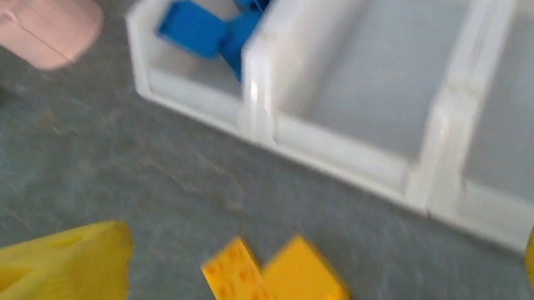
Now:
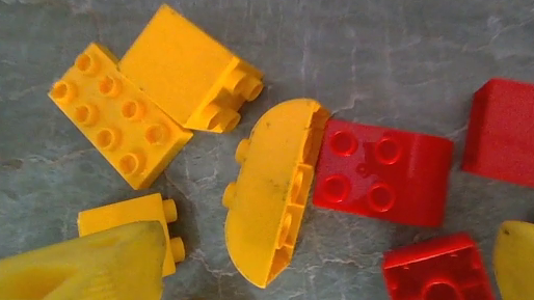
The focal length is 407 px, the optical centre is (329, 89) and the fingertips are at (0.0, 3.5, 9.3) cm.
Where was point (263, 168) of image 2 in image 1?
out of view
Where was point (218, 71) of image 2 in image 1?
[326, 291]
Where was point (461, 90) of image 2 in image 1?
out of view
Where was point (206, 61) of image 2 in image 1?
[320, 284]
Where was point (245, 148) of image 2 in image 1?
out of view
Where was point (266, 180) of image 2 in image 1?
out of view
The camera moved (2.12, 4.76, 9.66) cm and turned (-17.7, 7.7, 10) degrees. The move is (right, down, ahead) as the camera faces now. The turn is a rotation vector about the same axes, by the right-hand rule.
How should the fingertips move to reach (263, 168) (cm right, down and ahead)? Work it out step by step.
Same point in image 1: out of view, so can't triangulate
Depth ~ 13.7 cm
Right of the camera = (x - centre x) * depth / focal length = (263 - 329) * 13.7 / 407 = -2.2 cm
Down from the camera = (y - centre y) * depth / focal length = (168 - 89) * 13.7 / 407 = 2.7 cm
From the fingertips = (right, down, depth) - fingertips = (-2.2, 2.7, 13.7) - (0.0, 3.5, 9.3) = (-2.2, -0.8, 4.4) cm
Would the fingertips close on that exact spot? no
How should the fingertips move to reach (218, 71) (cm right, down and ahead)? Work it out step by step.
Same point in image 1: (326, 291)
Lens distortion: small
With the camera's turn undone = (326, 291) rotated by (17.7, -7.7, -10) degrees = (295, 155)
Parallax in y = 155 - 71 = 84 px
Pixels from centre = 155 - 89 = 66 px
Depth = (focal length * move down - pixels from centre * move ahead) / parallax = (407 * 4.76 - 66 * 9.66) / 84 = (1937.32 - 637.56) / 84 = 1299.76 / 84 = 15.5 cm
Right of the camera = (x - centre x) * depth / focal length = (218 - 329) * 15.5 / 407 = -4.2 cm
Down from the camera = (y - centre y) * depth / focal length = (71 - 89) * 15.5 / 407 = -0.7 cm
From the fingertips = (right, down, depth) - fingertips = (-4.2, -0.7, 15.5) - (0.0, 3.5, 9.3) = (-4.2, -4.2, 6.2) cm
Would the fingertips close on that exact spot? no
